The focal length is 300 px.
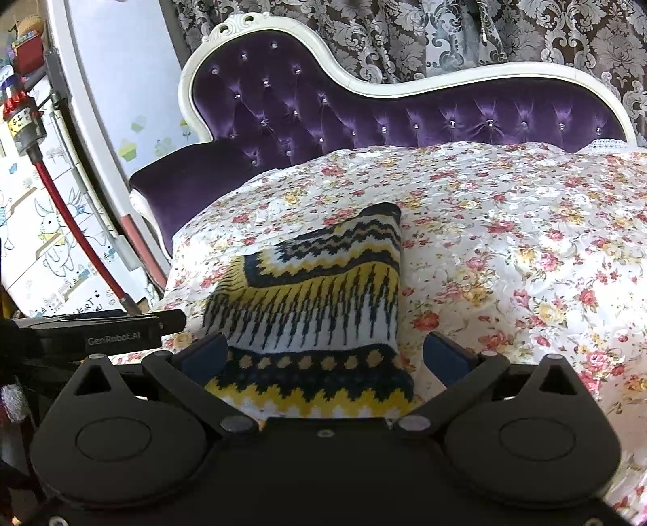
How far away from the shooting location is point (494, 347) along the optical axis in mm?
208

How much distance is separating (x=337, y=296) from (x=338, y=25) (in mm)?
773

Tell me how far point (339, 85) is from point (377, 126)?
165 mm

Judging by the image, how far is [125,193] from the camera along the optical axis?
0.78m

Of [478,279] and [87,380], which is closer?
[87,380]

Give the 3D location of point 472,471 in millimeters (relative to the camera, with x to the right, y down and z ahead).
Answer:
(26, 36, 39)

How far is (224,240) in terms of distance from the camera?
1.640 feet

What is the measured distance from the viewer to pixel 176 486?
36mm

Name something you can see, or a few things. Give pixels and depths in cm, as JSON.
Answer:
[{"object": "floral cover", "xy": [526, 243], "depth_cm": 29.3}]

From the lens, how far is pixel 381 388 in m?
0.17

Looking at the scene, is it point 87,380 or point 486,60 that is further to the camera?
point 486,60

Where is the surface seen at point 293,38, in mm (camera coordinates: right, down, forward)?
(-99, -669, 699)

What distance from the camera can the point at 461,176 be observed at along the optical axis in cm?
48.0

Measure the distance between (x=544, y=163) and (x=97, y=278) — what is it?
61.15 inches

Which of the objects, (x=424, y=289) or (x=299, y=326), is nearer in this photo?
(x=299, y=326)

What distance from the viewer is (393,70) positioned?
709 mm

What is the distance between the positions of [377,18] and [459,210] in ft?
2.13

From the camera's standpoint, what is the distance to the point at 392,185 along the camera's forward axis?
20.29 inches
